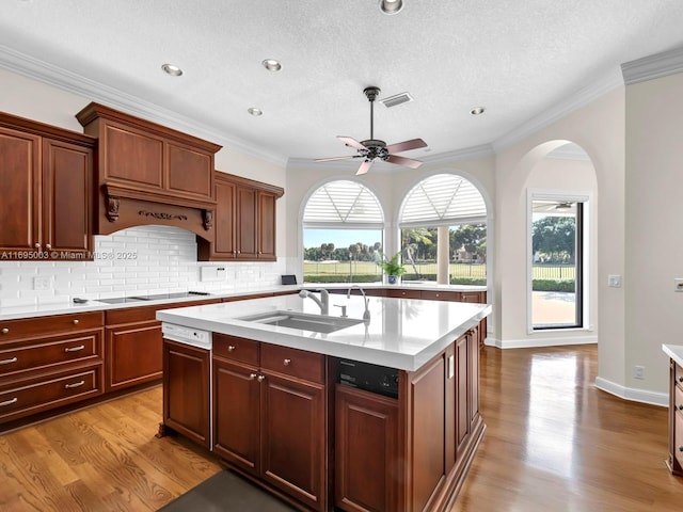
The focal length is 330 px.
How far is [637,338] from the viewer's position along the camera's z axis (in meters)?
3.11

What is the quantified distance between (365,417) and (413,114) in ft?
12.0

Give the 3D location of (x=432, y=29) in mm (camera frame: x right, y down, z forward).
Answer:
(698, -1736, 2559)

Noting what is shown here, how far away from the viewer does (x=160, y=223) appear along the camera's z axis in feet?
11.8

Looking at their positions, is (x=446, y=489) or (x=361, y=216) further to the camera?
(x=361, y=216)

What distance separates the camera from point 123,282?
3.64m

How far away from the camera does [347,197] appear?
6191 mm

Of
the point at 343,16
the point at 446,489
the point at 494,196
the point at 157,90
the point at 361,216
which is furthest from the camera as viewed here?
the point at 361,216

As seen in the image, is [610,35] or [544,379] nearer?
[610,35]

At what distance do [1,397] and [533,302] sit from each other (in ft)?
20.3

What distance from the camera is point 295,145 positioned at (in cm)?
523

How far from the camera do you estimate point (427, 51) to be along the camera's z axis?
112 inches

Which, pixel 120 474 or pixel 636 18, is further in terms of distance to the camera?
pixel 636 18

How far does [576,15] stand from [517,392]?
3.22m

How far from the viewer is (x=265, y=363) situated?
71.7 inches

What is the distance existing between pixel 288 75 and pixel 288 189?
2750mm

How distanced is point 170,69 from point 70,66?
87cm

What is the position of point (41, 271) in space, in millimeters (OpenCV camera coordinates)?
(-2722, 140, 3029)

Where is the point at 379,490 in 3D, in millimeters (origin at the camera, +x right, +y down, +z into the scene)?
(167, 1030, 1470)

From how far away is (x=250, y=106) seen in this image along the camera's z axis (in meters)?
3.91

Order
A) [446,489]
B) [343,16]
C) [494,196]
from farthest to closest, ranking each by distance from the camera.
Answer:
[494,196], [343,16], [446,489]

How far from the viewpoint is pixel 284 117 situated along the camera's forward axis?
4.21 meters

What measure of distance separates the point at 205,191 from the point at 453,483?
3.72 meters
